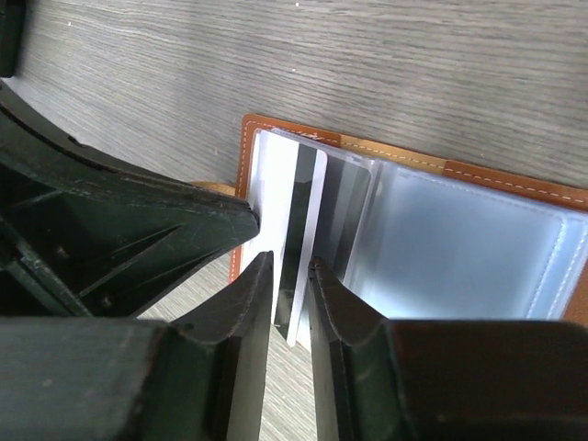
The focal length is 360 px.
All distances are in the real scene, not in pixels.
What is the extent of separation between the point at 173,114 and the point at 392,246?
157mm

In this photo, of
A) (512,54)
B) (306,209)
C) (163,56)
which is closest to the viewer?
(512,54)

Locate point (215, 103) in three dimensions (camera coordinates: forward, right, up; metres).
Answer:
(0.192, -0.043, 0.062)

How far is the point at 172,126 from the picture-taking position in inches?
8.73

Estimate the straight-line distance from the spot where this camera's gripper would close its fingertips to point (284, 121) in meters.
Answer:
0.064

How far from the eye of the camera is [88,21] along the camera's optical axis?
266mm

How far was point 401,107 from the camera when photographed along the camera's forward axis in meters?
0.128

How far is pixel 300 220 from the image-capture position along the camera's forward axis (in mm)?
158

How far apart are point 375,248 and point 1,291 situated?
0.129m

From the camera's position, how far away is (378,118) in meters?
0.135

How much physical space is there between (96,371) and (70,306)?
0.388 ft

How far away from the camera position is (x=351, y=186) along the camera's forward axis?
0.466 ft

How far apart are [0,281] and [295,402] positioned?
14.9 cm

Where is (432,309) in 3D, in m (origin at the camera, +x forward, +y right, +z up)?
(0.130, 0.050, -0.032)

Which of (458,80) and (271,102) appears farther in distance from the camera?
(271,102)

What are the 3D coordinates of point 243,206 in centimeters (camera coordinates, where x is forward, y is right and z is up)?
(17.0, -2.4, 0.7)

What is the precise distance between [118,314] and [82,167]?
61mm

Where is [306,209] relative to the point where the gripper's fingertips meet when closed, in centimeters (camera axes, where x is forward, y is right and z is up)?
(0.6, 0.8, 2.2)

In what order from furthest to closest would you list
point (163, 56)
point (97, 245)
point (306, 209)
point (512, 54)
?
point (163, 56)
point (306, 209)
point (97, 245)
point (512, 54)

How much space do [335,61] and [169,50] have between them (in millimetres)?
118

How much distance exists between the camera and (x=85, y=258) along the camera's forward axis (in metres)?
0.136

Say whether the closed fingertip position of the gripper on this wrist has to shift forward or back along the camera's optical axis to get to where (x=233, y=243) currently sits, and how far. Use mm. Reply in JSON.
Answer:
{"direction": "forward", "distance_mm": 20}

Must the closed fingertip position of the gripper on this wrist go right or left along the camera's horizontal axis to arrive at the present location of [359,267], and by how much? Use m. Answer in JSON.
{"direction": "right", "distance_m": 0.029}

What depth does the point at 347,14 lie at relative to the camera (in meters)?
0.135

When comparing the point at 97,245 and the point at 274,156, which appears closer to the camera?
the point at 97,245

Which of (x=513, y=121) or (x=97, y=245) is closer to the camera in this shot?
(x=513, y=121)

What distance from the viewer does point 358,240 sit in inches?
5.74
